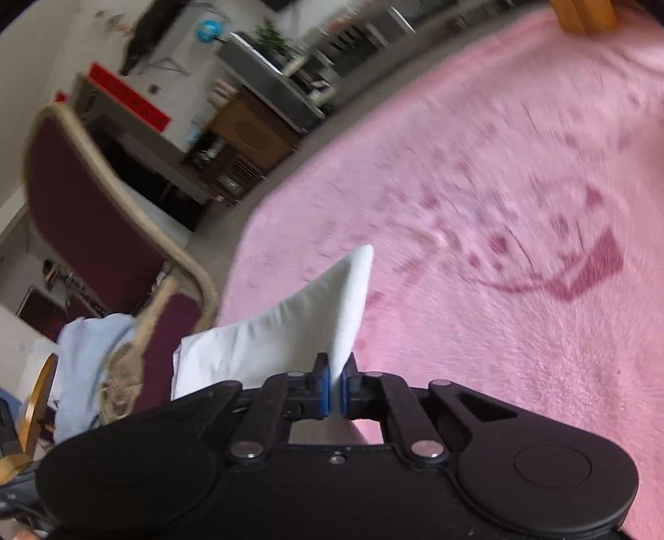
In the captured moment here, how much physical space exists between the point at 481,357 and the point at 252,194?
92.30 inches

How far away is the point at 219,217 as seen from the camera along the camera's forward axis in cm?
267.7

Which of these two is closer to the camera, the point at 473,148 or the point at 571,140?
the point at 571,140

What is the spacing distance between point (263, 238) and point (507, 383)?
0.346 metres

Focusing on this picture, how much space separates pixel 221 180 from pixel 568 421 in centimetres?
253.8

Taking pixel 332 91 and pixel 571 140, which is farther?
pixel 332 91

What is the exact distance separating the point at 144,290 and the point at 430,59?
185.8cm

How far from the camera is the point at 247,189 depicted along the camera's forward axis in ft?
7.472

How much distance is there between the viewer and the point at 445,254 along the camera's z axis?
6.89 inches

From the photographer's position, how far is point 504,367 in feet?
0.387

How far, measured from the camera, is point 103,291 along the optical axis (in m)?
0.520

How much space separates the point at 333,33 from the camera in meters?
1.480

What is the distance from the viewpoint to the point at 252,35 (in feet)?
5.105

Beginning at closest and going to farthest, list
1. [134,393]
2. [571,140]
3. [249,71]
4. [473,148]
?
[571,140] < [473,148] < [134,393] < [249,71]

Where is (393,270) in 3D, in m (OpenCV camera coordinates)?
(0.036, -0.011, 0.198)

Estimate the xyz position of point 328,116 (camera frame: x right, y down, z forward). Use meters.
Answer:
(-0.074, -1.220, 1.969)

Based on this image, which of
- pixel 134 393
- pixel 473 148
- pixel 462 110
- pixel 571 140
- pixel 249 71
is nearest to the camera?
pixel 571 140

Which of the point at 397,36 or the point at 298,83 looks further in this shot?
the point at 298,83

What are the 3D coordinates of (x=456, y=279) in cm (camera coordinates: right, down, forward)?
(6.5, -0.4, 16.1)

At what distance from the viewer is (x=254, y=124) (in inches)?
72.57

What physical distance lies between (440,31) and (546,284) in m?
2.280

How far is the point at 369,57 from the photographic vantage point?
1615mm

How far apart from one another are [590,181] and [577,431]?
146mm
